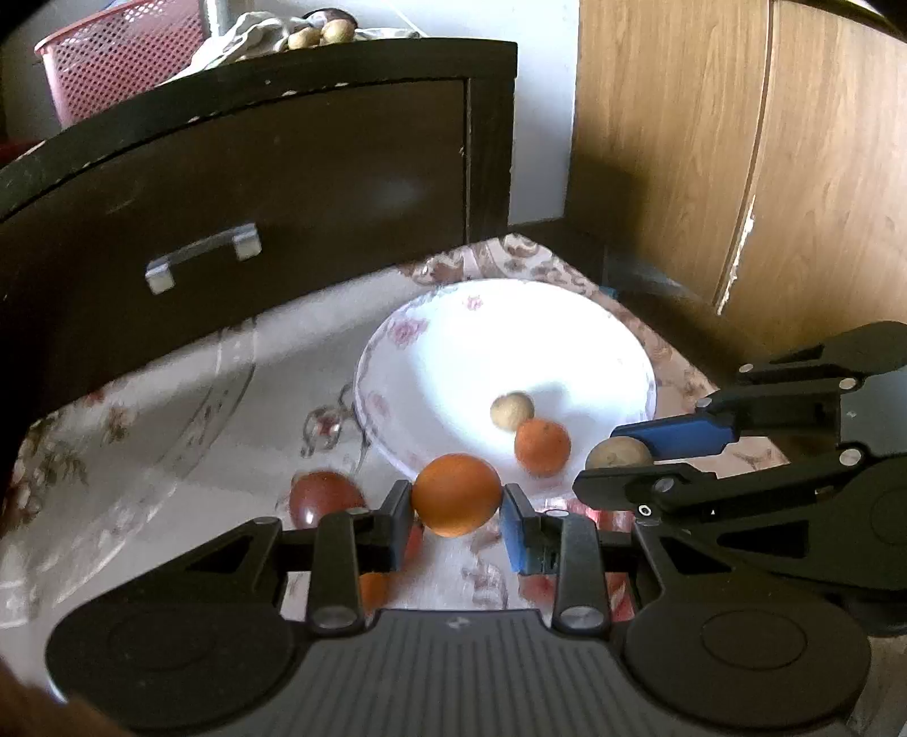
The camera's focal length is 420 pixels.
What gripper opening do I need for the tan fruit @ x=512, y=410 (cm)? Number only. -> 2.4
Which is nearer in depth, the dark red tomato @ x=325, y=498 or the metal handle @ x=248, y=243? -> dark red tomato
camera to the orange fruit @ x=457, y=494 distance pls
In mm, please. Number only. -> 135
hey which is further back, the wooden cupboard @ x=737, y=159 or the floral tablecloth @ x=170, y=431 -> wooden cupboard
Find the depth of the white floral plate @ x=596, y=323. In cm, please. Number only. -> 26.9
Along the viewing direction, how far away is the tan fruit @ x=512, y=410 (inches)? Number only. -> 8.7
